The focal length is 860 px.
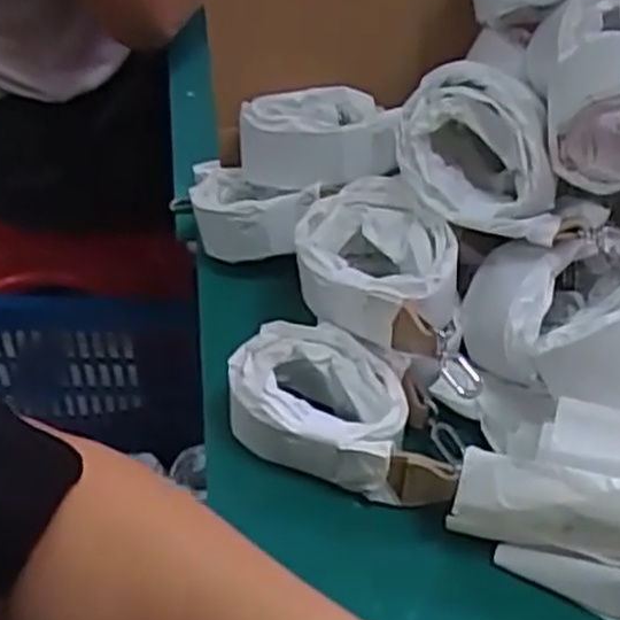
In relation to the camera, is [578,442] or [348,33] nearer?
[578,442]

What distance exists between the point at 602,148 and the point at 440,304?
140mm

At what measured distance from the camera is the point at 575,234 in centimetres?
49.3

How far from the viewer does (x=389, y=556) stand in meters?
0.479

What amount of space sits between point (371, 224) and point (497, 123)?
0.338 feet

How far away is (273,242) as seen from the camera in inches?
23.68

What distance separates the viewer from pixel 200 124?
0.899 meters

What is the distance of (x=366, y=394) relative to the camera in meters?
0.502

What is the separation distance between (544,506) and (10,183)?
914 mm

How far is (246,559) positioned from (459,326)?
0.877 feet

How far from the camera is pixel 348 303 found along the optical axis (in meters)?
0.505

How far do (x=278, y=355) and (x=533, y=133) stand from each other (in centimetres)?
19.8

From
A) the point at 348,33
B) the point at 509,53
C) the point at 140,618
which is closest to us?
the point at 140,618

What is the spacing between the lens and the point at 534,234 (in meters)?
0.491

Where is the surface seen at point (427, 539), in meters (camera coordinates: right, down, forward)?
(0.065, 0.127, 0.477)

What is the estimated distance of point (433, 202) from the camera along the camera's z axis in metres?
0.521

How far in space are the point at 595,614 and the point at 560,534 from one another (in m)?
0.048

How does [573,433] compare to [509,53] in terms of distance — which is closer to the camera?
[573,433]

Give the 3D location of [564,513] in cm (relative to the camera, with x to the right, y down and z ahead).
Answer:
(12.5, 10.0, 41.9)

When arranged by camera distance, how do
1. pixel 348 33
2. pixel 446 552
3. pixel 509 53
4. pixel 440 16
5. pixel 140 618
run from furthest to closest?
pixel 348 33 → pixel 440 16 → pixel 509 53 → pixel 446 552 → pixel 140 618

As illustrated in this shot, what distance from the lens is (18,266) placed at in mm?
1117

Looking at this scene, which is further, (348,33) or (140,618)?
(348,33)

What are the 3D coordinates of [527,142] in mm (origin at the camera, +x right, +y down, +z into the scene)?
(127, -97, 490)
